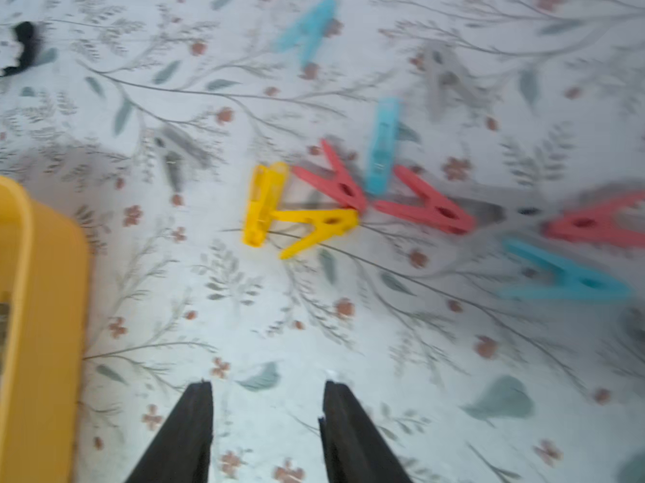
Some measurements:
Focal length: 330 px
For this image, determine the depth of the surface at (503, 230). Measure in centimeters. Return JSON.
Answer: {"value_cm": 20.4}
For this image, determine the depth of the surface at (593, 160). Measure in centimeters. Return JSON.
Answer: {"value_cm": 22.2}
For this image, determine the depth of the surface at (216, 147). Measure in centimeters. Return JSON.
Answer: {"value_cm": 24.3}
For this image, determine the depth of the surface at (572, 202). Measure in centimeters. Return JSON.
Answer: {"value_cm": 21.7}
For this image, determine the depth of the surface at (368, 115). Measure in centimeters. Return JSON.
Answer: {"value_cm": 23.9}
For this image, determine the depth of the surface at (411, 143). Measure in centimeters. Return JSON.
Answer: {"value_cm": 23.2}
